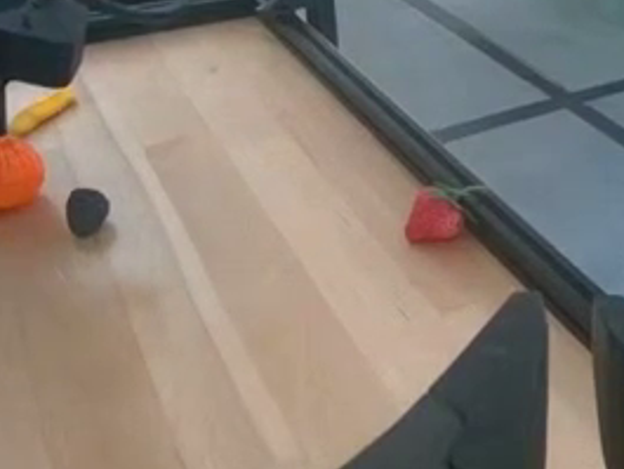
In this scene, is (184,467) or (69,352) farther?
(69,352)

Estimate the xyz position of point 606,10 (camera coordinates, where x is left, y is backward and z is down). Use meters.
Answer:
(-1.161, -2.883, -0.894)

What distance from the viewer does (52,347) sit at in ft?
1.355

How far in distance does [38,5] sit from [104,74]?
205 millimetres

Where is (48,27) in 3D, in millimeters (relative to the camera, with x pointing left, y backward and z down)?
(138, -451, -112)

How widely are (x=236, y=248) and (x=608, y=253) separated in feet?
4.716

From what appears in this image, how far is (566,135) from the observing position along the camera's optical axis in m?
2.132

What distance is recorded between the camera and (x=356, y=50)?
8.676 feet

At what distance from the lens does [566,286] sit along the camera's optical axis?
0.395 m

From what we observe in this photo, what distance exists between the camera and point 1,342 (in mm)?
420

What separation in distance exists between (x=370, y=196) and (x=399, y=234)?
44 millimetres

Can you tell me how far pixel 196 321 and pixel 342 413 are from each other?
0.101 meters

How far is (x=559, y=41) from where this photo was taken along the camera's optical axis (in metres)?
2.667

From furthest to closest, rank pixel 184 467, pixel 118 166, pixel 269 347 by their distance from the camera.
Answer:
1. pixel 118 166
2. pixel 269 347
3. pixel 184 467

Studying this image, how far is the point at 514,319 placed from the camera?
0.299 ft

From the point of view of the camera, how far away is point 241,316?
1.374 feet

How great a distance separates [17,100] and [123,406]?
1.104 ft

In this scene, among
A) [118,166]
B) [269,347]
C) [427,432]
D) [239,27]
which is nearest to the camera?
[427,432]

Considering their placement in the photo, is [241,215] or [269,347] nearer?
[269,347]

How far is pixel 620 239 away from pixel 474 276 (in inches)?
57.51

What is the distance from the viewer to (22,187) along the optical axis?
51.1cm

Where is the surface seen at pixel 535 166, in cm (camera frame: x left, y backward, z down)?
(-60.3, -201.5, -18.5)
